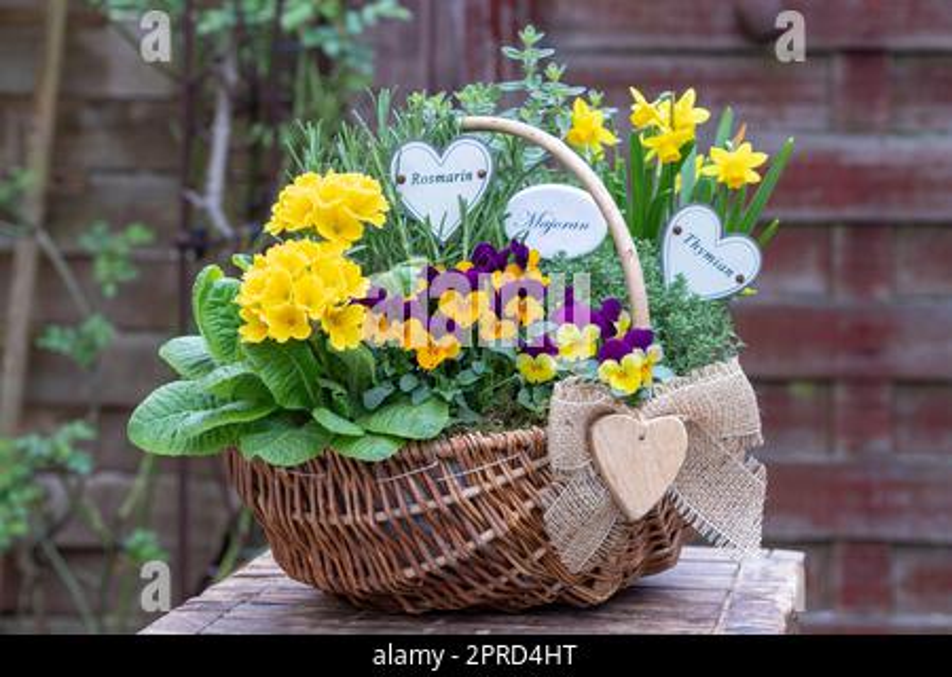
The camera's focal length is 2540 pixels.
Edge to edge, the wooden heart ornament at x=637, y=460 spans 0.07 meters.
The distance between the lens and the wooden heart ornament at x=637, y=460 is 1.87 meters.
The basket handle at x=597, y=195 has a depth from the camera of 1.89 meters.
